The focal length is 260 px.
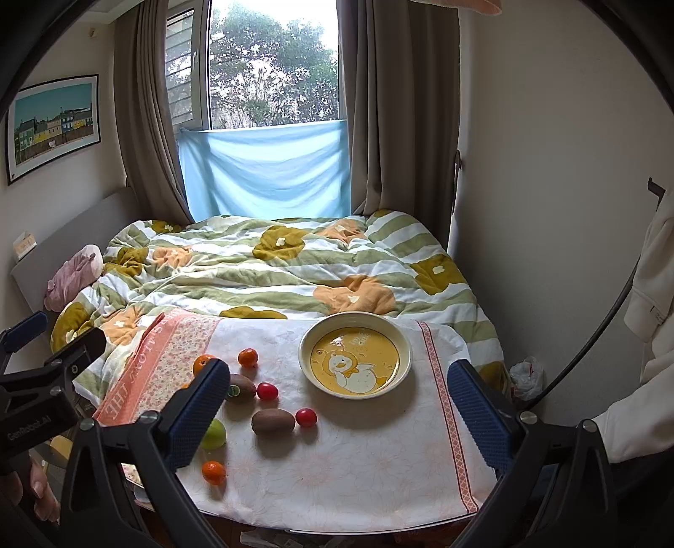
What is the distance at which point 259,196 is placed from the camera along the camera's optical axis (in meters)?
1.57

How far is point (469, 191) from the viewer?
116.3cm

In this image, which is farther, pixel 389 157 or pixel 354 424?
pixel 389 157

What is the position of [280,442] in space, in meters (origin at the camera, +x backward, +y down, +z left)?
(-0.330, 0.231, 0.085)

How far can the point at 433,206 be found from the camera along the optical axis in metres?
1.42

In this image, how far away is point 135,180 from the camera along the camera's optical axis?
4.066ft

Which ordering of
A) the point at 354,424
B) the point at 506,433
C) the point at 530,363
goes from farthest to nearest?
the point at 530,363, the point at 354,424, the point at 506,433

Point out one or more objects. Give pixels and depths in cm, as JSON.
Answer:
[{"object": "cloth", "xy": [350, 455], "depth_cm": 31.5}, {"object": "bowl", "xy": [402, 358], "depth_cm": 44.0}]

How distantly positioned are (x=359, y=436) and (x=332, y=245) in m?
0.83

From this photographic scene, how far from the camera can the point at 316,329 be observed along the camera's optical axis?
493mm

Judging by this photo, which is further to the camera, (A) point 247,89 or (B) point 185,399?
(A) point 247,89

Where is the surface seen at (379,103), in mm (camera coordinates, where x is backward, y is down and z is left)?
(-1002, -886, -202)

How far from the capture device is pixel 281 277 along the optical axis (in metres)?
0.98

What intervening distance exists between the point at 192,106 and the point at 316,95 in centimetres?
82.7

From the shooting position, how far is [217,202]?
61.96 inches

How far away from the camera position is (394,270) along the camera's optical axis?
95.7 centimetres

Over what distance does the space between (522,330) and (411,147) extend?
3.314 ft

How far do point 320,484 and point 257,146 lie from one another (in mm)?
1674
